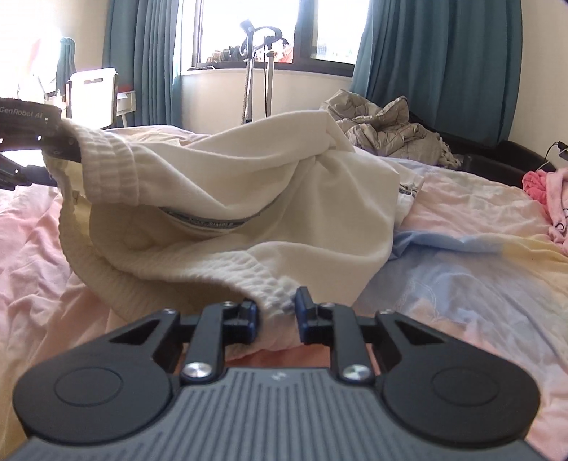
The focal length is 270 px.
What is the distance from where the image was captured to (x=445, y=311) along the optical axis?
0.222 meters

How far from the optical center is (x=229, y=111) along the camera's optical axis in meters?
1.694

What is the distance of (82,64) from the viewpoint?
125.6cm

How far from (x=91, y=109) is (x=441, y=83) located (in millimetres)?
2073

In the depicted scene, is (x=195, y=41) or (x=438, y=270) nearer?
(x=438, y=270)

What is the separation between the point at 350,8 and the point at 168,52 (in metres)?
1.279

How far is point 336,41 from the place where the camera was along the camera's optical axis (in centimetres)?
148.8

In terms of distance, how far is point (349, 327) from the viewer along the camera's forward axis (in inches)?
3.09

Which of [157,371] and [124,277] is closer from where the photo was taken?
[157,371]

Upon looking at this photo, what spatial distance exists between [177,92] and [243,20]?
30.37 inches

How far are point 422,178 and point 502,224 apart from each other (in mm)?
211

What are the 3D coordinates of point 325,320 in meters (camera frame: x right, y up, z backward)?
(0.015, -0.033, -0.093)

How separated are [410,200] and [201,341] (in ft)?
1.536

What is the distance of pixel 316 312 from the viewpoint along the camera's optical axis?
0.098m

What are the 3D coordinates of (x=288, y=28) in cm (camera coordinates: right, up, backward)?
(4.0, 141.7, -150.5)

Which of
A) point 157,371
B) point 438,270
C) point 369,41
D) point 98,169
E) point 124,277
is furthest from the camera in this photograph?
point 369,41

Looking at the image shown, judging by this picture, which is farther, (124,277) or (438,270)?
(438,270)

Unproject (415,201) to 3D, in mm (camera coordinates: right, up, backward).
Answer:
(251, 55, -470)

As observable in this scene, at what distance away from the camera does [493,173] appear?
0.914 meters

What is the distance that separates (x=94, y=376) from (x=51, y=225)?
0.359 metres

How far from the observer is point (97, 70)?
978 millimetres

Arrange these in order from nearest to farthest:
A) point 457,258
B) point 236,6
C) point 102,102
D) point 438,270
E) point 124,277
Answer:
point 124,277 < point 438,270 < point 457,258 < point 102,102 < point 236,6

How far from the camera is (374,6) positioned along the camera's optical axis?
113.6 centimetres
